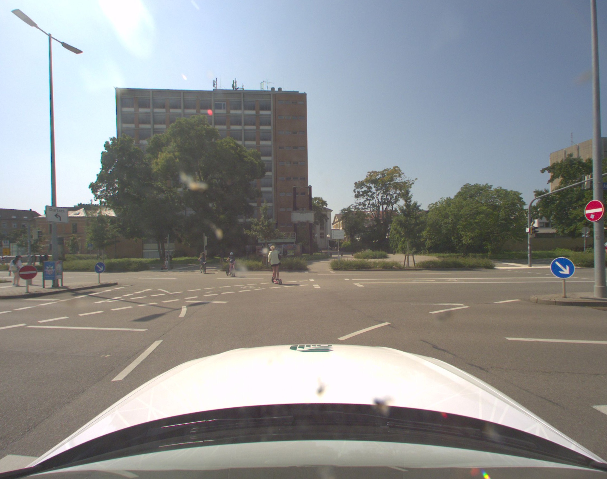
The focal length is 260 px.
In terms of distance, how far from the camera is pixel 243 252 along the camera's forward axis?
40910 millimetres

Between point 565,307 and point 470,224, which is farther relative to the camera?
point 470,224

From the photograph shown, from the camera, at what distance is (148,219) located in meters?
29.5

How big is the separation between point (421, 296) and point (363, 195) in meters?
45.6

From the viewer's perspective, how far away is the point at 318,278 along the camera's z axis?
15.0 metres

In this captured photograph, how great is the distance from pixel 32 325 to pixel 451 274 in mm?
18640

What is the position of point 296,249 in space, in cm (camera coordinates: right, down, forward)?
(-87, 130, 3387)

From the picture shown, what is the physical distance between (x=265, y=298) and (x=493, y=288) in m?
8.67

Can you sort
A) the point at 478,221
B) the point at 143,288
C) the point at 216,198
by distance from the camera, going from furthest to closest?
the point at 216,198 > the point at 478,221 > the point at 143,288

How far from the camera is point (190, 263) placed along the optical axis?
31.8m

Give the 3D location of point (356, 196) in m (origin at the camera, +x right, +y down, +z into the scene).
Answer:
(10.27, -8.14, 50.28)

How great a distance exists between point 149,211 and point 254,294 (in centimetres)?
2593

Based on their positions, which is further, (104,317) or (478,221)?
(478,221)

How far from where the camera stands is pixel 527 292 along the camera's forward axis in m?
8.71

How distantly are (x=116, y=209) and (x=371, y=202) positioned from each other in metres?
44.1

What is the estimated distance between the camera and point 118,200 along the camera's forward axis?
3101 centimetres

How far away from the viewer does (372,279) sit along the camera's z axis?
1423 cm

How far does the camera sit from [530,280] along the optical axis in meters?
12.1

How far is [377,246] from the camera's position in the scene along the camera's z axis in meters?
52.1

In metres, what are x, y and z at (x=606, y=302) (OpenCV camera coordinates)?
(7.84, 1.62, 6.51)

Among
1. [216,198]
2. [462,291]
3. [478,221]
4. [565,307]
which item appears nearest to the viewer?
[565,307]

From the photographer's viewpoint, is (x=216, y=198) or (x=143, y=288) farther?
(x=216, y=198)

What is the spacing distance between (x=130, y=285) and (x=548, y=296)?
17.4m
